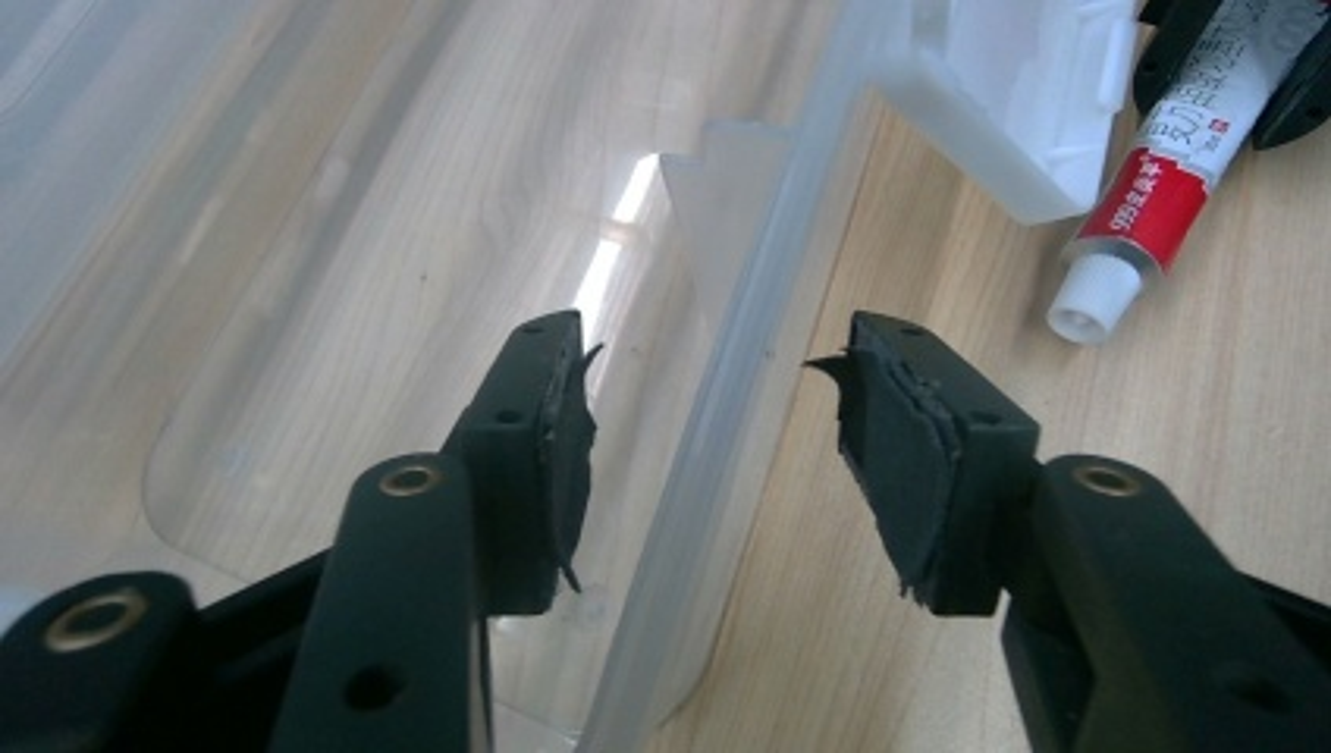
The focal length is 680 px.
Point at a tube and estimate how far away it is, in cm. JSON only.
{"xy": [1122, 252], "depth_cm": 16.0}
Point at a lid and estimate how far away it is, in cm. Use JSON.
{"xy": [999, 73], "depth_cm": 11.4}
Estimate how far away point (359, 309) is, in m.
0.206
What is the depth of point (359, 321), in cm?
20.4
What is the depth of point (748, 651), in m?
0.155
